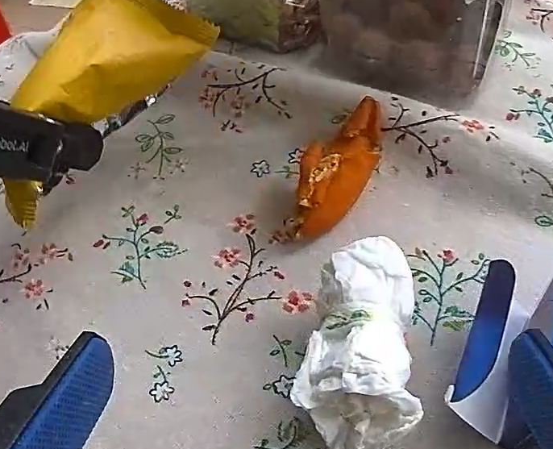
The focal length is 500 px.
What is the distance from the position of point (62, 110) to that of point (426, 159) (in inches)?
6.16

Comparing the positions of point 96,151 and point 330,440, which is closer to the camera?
point 330,440

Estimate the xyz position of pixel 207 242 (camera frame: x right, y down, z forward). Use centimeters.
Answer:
(-2.9, 0.8, 21.0)

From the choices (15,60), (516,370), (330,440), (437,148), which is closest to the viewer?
(516,370)

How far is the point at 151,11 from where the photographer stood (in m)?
0.204

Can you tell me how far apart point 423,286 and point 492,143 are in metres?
0.074

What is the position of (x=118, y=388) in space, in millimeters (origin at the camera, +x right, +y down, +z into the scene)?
(-61, 63, 178)

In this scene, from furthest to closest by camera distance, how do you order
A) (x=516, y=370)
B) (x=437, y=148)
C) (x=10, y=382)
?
(x=437, y=148)
(x=10, y=382)
(x=516, y=370)

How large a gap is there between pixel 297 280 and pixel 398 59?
0.394 ft

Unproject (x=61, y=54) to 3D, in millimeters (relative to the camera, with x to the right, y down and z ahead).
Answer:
(-89, -68, 182)

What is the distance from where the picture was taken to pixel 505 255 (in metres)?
0.192

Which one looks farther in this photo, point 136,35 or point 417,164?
point 417,164

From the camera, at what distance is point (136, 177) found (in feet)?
0.761

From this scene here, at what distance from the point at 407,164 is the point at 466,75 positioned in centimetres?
5.9

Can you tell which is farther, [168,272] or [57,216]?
[57,216]

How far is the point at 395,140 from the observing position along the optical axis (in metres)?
0.220

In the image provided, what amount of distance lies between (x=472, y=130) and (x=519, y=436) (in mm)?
134

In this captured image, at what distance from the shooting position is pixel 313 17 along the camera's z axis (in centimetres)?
26.2

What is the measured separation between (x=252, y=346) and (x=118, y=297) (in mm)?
61

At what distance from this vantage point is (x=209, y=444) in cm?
16.4

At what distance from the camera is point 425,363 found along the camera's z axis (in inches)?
6.72

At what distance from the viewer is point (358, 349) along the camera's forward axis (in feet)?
0.471

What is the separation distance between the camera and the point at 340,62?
0.252m
